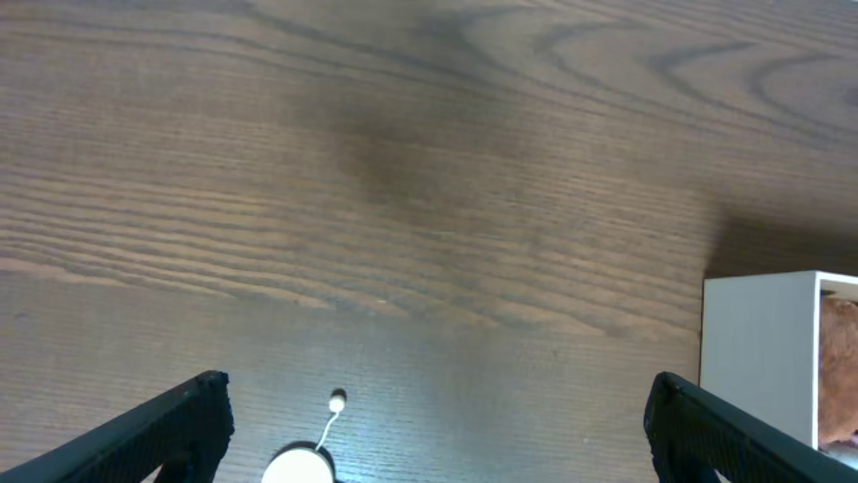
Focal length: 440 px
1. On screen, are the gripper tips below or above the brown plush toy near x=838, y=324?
below
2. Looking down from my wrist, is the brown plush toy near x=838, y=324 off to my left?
no
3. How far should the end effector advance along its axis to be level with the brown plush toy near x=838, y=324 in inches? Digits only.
6.5
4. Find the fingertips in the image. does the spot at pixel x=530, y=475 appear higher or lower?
lower
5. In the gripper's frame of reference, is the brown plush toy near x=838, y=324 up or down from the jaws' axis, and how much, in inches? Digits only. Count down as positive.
4.1
